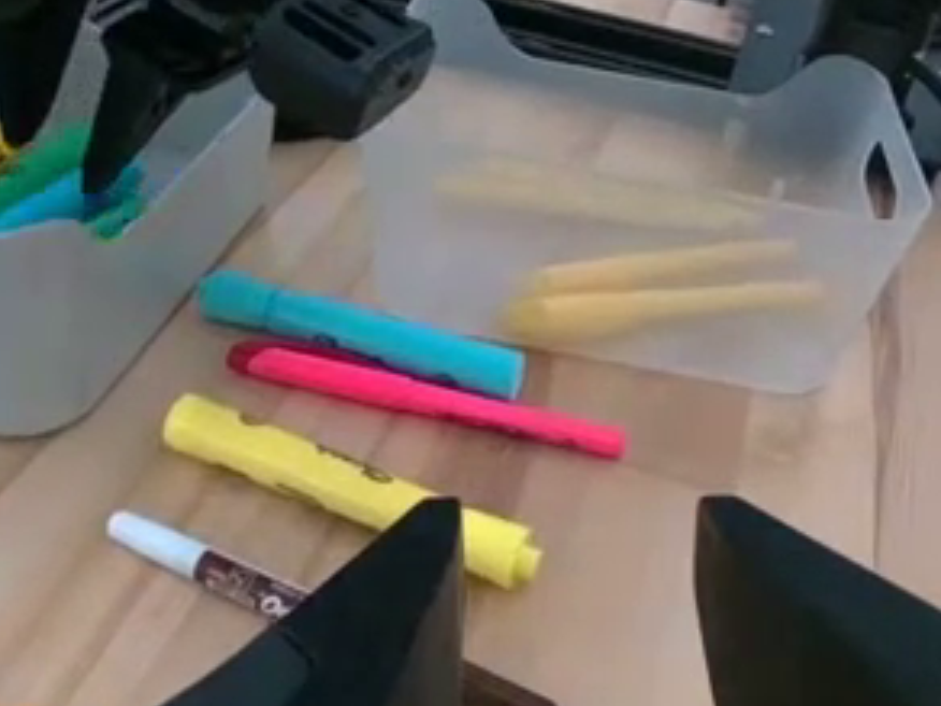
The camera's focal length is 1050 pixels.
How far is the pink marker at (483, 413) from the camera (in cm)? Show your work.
Actual size ≈ 13.7 cm
Opposite edges: (232, 350), (626, 449)
Size in pixels = √((626 − 232)² + (449 − 350)²) = 406 px
Depth = focal length × actual size / size in pixels = 1050 × 13.7 / 406 = 35.4 cm
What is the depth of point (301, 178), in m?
0.464
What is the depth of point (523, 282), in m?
0.380
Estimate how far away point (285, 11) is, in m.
0.263
